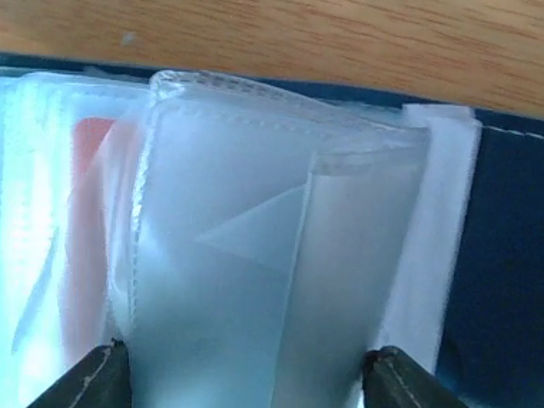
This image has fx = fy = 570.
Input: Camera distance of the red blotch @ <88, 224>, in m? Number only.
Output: 0.096
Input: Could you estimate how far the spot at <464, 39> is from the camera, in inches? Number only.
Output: 3.9
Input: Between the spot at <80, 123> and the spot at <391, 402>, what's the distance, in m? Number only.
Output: 0.065
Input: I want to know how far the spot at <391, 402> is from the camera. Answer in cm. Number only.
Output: 8.2
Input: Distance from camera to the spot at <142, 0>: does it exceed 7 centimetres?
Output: Yep
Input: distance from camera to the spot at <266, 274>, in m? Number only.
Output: 0.087
